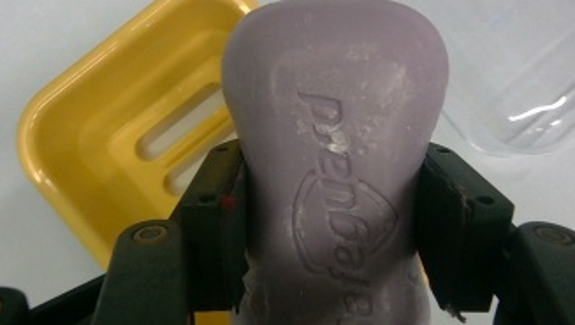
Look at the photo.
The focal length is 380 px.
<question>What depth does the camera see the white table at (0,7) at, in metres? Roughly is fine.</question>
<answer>0.16 m.</answer>
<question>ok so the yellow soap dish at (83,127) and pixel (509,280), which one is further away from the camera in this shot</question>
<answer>The yellow soap dish at (83,127).</answer>
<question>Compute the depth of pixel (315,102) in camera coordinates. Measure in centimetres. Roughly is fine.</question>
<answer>8 cm.</answer>
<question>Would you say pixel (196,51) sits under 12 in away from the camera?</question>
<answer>Yep.</answer>
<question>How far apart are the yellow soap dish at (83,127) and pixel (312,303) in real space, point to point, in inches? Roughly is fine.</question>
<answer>4 in.</answer>
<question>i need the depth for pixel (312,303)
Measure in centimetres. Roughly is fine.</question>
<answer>8 cm.</answer>
